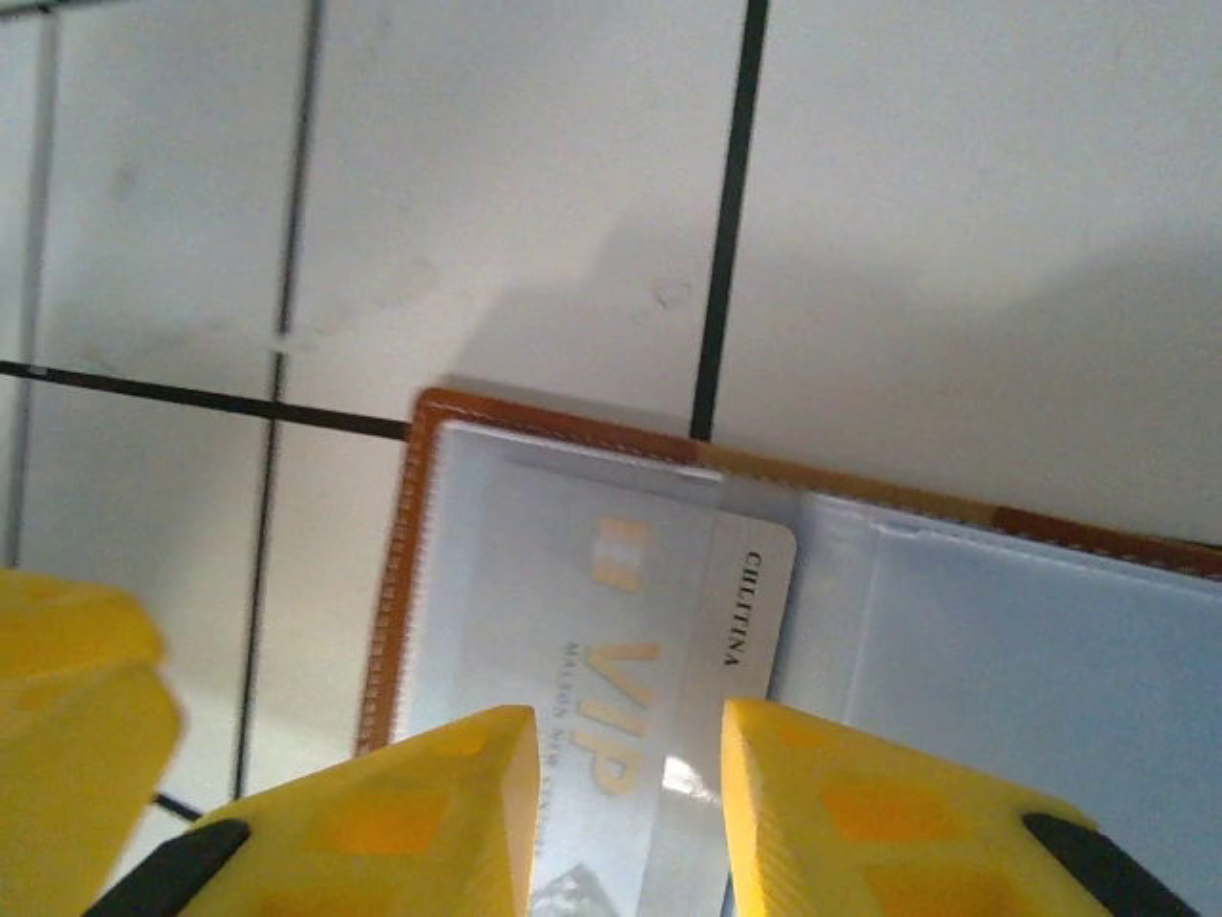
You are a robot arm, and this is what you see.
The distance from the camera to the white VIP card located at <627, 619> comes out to 12.3 centimetres.
